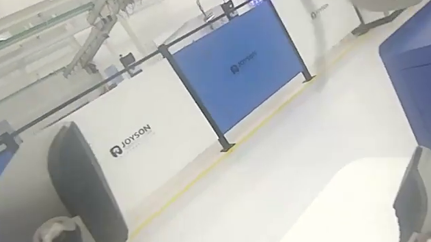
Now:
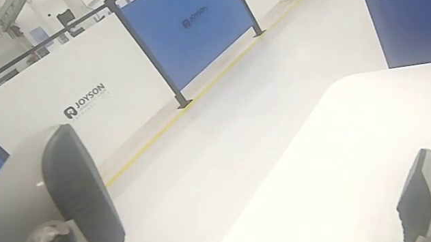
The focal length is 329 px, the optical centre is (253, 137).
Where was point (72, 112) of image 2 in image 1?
[118, 151]
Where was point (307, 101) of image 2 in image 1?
[349, 157]
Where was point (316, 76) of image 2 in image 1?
[362, 129]
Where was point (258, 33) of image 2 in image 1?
[307, 79]
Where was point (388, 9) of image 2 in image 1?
[412, 82]
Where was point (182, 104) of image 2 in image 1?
[224, 147]
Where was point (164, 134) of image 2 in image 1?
[204, 177]
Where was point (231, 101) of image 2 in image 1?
[272, 149]
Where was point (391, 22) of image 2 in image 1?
[417, 96]
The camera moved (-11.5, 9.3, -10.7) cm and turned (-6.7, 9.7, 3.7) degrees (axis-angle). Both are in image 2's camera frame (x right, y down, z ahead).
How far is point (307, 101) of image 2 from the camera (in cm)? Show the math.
Same point in image 1: (349, 157)
Lens distortion: small
Corrected for the turn = (349, 157) rotated by (6.7, -9.7, -3.7) degrees = (291, 114)
Shift in x = 291 - 307 = -16 px
Pixels from centre = 291 - 253 = 38 px
Depth = (focal length · move right - pixels from centre · move ahead) / shift = (329 · (-11.5) - 38 · (-10.7)) / (-16) = (-3783.5 - (-406.6)) / (-16) = -3376.9 / (-16) = 211.1 cm
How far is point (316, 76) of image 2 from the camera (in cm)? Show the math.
Same point in image 1: (362, 129)
Lens distortion: small
Corrected for the turn = (362, 129) rotated by (6.7, -9.7, -3.7) degrees = (302, 86)
Shift in x = 302 - 316 = -14 px
Pixels from centre = 302 - 253 = 49 px
Depth = (focal length · move right - pixels from centre · move ahead) / shift = (329 · (-11.5) - 49 · (-10.7)) / (-14) = (-3783.5 - (-524.3)) / (-14) = -3259.2 / (-14) = 232.8 cm
